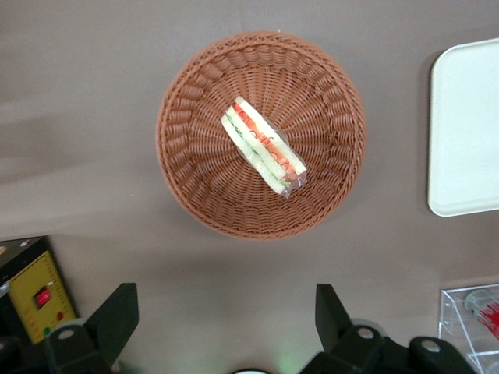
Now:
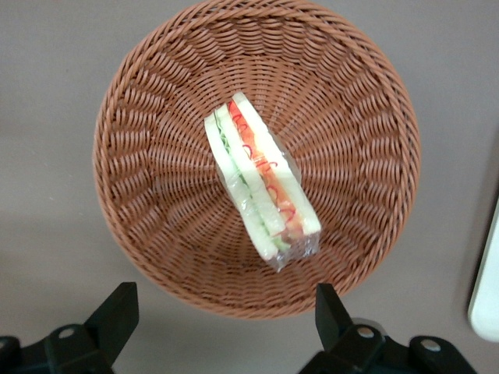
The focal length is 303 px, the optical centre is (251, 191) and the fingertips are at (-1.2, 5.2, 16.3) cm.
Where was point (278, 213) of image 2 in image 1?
[279, 166]
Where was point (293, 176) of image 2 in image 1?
[284, 143]
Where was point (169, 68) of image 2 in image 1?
[190, 92]
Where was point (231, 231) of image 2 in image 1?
[255, 186]
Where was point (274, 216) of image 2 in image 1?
[278, 169]
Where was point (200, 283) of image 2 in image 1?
[243, 224]
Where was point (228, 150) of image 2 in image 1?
[241, 136]
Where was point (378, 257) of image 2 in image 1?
[352, 179]
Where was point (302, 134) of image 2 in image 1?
[285, 111]
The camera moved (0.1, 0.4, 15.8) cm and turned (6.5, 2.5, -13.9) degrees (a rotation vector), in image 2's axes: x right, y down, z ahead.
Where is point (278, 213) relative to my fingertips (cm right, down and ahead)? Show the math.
In image 1: (279, 166)
Lens distortion: small, but the shift is too small to rely on once the turn is undone
Estimated depth ≈ 21.4 cm
Right of the camera = (x - centre x) * depth / focal length = (278 - 251) * 21.4 / 303 = 1.9 cm
Down from the camera = (y - centre y) * depth / focal length = (213 - 191) * 21.4 / 303 = 1.6 cm
Offset = (right, down, depth) - fingertips = (1.9, 1.6, 21.4) - (-1.2, 5.2, 16.3) = (3.1, -3.6, 5.1) cm
Between the fingers? no
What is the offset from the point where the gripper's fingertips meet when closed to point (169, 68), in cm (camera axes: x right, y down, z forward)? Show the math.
In image 1: (190, 92)
Lens distortion: small
Corrected for the turn = (190, 92) rotated by (-6.5, -2.5, 13.9) degrees = (199, 115)
Parallax in y = 115 - 68 = 47 px
Pixels from centre = 115 - 191 = -76 px
Depth = (focal length * move down - pixels from centre * move ahead) / parallax = (303 * 0.4 - (-76) * 15.8) / 47 = (121.2 - (-1200.8)) / 47 = 1322 / 47 = 28.1 cm
Right of the camera = (x - centre x) * depth / focal length = (169 - 251) * 28.1 / 303 = -7.6 cm
Down from the camera = (y - centre y) * depth / focal length = (68 - 191) * 28.1 / 303 = -11.4 cm
Offset = (right, down, depth) - fingertips = (-7.6, -11.4, 28.1) - (-1.2, 5.2, 16.3) = (-6.4, -16.6, 11.8) cm
Between the fingers? no
